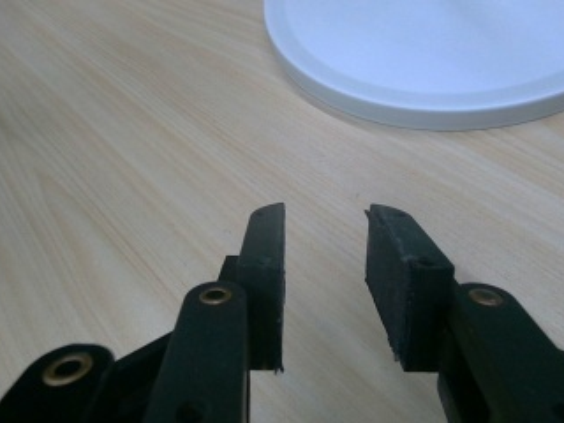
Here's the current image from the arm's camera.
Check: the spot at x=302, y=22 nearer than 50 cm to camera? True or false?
True
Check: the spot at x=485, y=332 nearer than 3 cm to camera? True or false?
False
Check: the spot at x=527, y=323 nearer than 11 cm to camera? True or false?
True
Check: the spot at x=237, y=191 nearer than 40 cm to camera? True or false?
True
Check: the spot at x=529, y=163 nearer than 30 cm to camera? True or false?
True
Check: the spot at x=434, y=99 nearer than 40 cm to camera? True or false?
True
